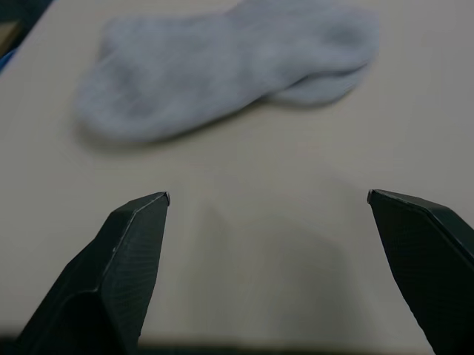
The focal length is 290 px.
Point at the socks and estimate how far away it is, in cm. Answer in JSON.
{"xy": [222, 66], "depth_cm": 18.3}
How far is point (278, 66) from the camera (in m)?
0.172
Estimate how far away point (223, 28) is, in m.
0.207
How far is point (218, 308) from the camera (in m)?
0.108
